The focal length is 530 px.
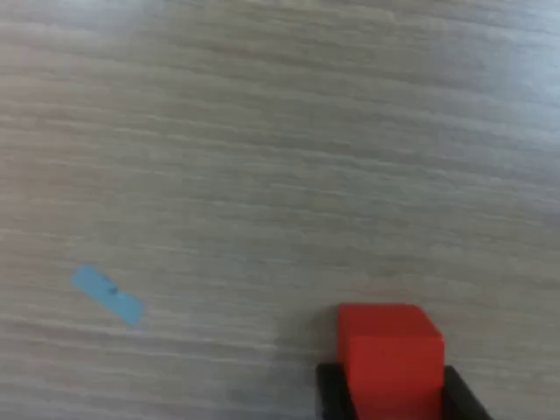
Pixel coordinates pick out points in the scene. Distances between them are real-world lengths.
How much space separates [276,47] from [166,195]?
0.053 meters

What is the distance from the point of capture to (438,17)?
0.153m

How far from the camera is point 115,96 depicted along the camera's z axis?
0.502 ft

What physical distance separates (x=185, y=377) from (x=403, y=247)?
8.0 centimetres

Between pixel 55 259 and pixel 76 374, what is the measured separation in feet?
0.123

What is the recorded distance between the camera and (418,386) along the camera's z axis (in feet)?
0.464

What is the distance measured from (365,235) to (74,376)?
100 millimetres

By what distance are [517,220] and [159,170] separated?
4.30 inches

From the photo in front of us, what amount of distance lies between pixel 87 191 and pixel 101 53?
3.9 centimetres

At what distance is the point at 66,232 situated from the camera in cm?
16.0

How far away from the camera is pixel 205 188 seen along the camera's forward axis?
0.522 ft

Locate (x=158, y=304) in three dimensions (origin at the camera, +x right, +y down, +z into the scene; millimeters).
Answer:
(-37, 28, 165)

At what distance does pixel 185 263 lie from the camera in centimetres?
16.3

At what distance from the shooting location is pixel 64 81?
15.2 centimetres

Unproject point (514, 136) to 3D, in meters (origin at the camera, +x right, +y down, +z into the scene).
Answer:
(0.070, -0.022, 0.160)

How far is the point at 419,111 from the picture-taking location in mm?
157

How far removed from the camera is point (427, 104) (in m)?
0.157

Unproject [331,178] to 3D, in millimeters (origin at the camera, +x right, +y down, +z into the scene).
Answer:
(16, -10, 160)
